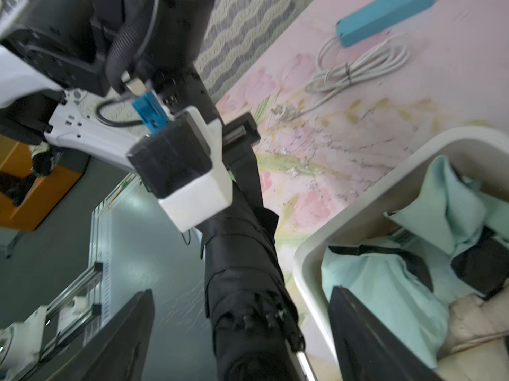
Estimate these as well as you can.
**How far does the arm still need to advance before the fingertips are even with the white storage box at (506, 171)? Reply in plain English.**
The axial distance from the jaws to the white storage box at (506, 171) is 11.1 cm.

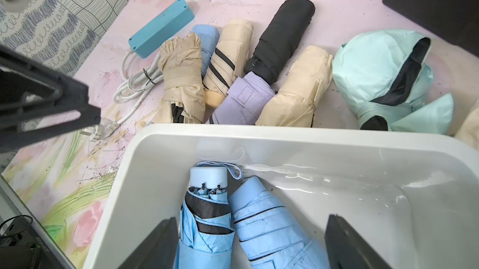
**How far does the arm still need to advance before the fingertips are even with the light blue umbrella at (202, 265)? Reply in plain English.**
The axial distance from the jaws to the light blue umbrella at (202, 265) is 7.2 cm.

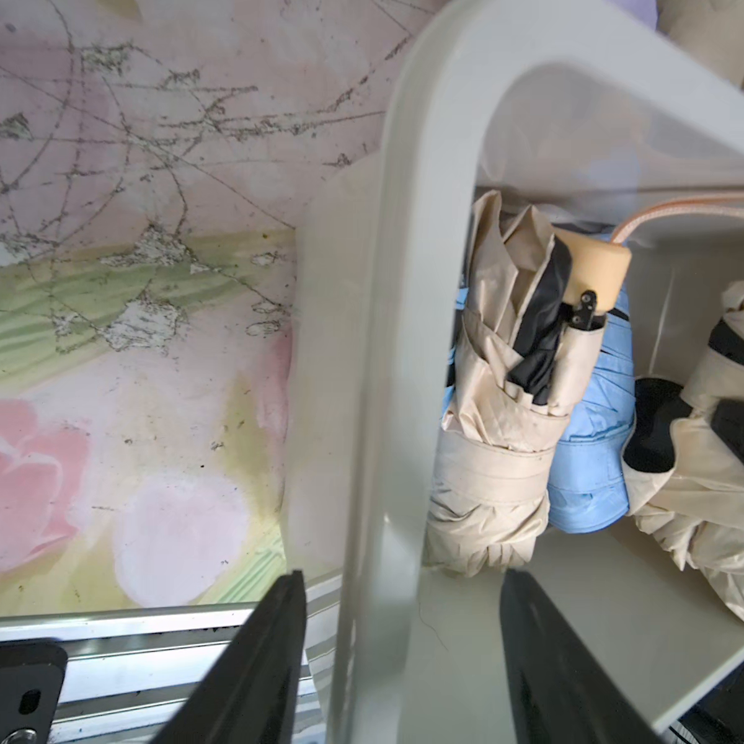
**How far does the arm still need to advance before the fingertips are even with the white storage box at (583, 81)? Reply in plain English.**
The axial distance from the jaws to the white storage box at (583, 81) is 3.0 cm.

